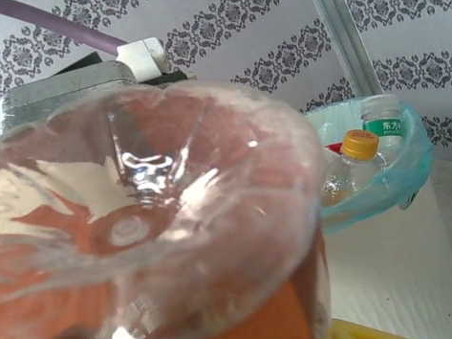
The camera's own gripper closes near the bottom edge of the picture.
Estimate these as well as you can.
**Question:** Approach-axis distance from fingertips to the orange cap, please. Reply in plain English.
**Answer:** Around 0.257 meters forward.

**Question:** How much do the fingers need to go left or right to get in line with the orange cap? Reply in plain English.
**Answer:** Roughly 0.155 meters right.

